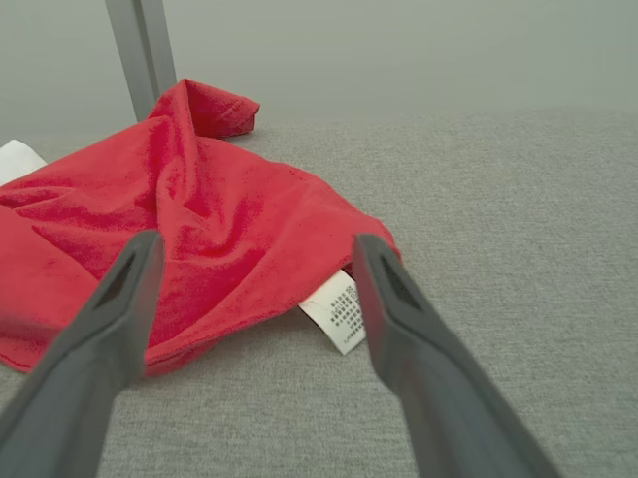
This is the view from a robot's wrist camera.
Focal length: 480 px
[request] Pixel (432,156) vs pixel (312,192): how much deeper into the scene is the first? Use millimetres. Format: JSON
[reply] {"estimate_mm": 91}
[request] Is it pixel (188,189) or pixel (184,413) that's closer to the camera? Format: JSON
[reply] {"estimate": "pixel (184,413)"}
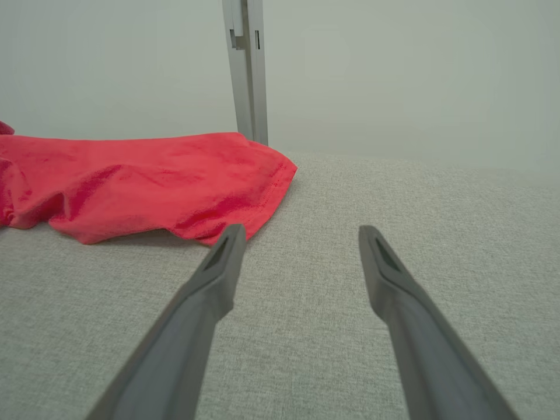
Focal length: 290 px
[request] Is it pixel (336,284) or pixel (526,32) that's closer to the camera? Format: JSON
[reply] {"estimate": "pixel (336,284)"}
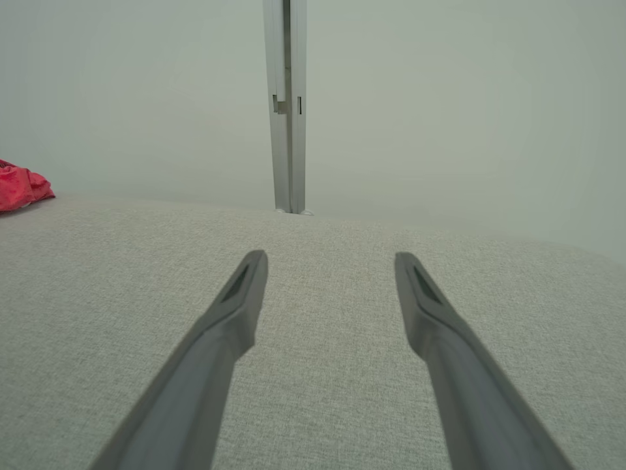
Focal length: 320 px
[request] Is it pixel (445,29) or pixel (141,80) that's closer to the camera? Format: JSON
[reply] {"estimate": "pixel (445,29)"}
